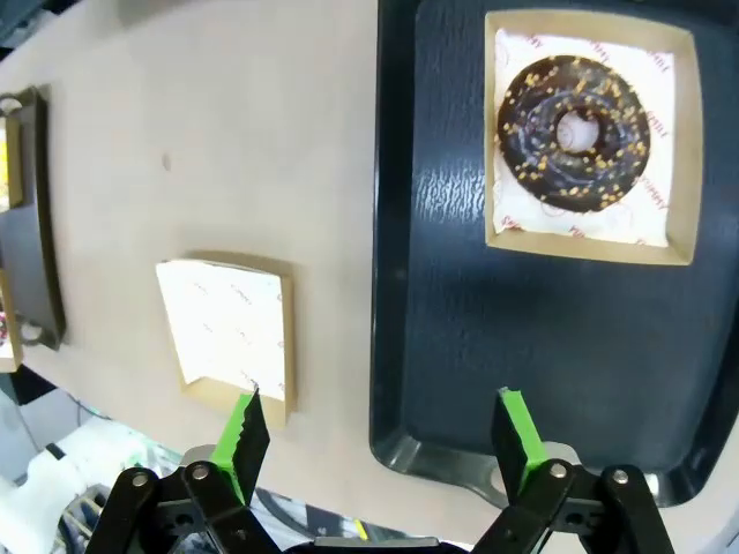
the empty paper-lined box at (232, 329) ↔ the chocolate donut at (574, 132) distance: 322 millimetres
depth of the spot at (442, 173): 271 millimetres
the empty paper-lined box at (232, 329) camera depth: 374 millimetres
estimated depth of the chocolate donut at (574, 132): 205 millimetres
distance camera to the spot at (440, 44): 248 millimetres
the spot at (49, 162) or the spot at (247, 232) in front: The spot at (247, 232)
proximity winner the spot at (251, 77) vs the spot at (105, 152): The spot at (251, 77)
est. distance the spot at (49, 162) to the spot at (251, 77): 365 millimetres
